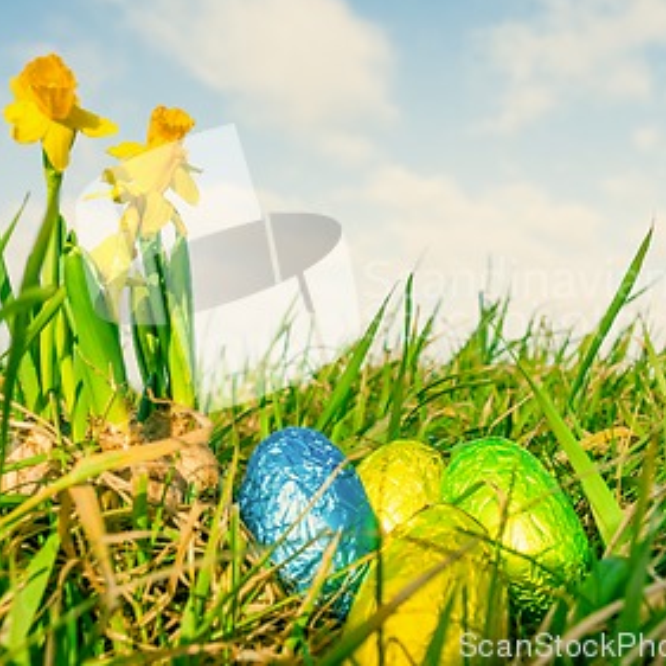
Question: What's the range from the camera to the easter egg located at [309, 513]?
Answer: 37.1 cm

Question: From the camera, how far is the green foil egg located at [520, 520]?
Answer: 37.7 cm

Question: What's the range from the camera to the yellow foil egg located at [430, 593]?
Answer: 33.7 cm

